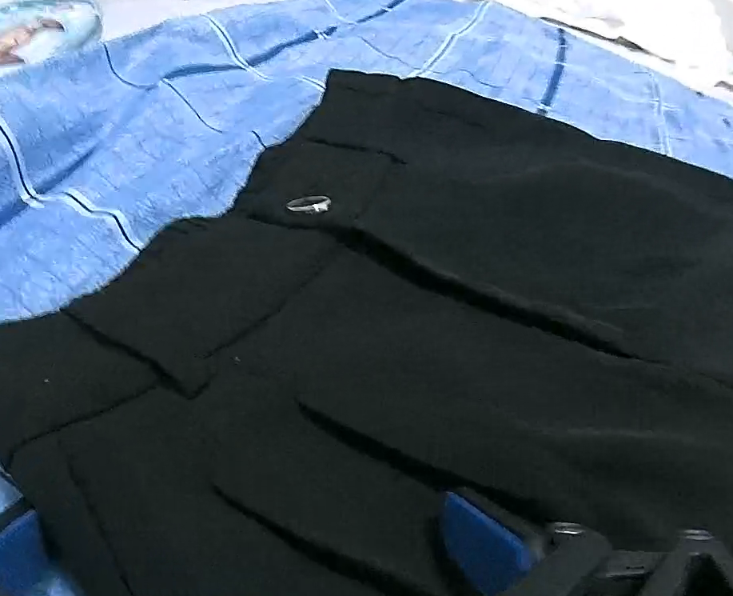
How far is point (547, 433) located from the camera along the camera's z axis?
163 mm

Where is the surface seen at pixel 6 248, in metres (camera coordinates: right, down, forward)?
(-0.145, -0.023, 0.211)

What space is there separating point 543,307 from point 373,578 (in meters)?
0.119

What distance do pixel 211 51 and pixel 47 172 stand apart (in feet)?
0.576

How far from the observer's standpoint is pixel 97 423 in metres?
0.138

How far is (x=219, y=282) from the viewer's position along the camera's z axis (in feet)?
0.631

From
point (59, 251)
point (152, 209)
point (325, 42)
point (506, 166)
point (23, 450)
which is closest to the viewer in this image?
point (23, 450)

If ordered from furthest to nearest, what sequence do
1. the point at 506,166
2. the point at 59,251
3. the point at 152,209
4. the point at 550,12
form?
the point at 550,12
the point at 506,166
the point at 152,209
the point at 59,251

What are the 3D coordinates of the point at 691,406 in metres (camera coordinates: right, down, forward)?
(0.114, 0.034, 0.182)

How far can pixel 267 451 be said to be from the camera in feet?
0.477

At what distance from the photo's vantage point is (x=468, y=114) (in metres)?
0.338

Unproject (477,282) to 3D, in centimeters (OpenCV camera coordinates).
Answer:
(4.1, -0.6, 21.5)

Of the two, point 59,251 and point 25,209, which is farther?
point 25,209

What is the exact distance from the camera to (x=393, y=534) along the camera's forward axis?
0.442ft

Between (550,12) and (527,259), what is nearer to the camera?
(527,259)

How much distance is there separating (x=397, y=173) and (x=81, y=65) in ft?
0.618

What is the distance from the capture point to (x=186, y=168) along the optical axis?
261mm

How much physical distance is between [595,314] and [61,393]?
18.2cm

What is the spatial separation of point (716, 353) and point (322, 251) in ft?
0.527

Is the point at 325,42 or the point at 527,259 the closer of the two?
the point at 527,259

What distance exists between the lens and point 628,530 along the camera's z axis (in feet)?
0.478

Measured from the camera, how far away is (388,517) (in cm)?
13.9

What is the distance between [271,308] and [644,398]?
12.7cm
